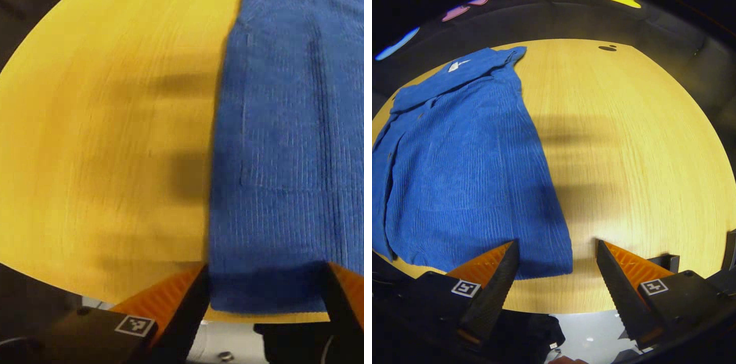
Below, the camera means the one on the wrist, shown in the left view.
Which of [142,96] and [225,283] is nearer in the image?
[225,283]

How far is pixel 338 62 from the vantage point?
0.140 m

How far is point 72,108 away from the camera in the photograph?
0.214 meters

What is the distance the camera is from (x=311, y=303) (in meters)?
0.121

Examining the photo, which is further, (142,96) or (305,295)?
(142,96)

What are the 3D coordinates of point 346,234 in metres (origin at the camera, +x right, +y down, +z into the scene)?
(0.093, 0.036, 0.119)

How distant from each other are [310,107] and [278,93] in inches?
0.95

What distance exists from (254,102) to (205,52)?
0.074 metres

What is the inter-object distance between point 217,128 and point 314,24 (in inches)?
5.74

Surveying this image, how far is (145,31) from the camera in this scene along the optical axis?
0.214 metres

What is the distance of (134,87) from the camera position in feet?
0.636

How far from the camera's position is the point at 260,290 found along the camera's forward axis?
132 millimetres

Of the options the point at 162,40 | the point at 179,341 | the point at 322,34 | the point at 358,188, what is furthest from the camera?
the point at 162,40

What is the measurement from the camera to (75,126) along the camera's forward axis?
0.676 ft

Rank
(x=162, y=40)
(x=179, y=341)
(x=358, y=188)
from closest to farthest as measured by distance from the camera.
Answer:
(x=179, y=341), (x=358, y=188), (x=162, y=40)

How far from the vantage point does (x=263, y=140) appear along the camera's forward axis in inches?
5.79

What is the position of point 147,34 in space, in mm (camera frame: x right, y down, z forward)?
(-48, -163, 211)

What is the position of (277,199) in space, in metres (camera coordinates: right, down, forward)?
(0.055, 0.012, 0.137)

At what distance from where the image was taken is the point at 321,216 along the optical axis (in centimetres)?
12.7

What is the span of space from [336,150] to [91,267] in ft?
0.642

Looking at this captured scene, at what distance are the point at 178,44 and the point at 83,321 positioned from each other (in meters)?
0.230

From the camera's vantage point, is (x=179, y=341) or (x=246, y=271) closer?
(x=179, y=341)

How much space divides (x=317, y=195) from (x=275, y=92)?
0.085m
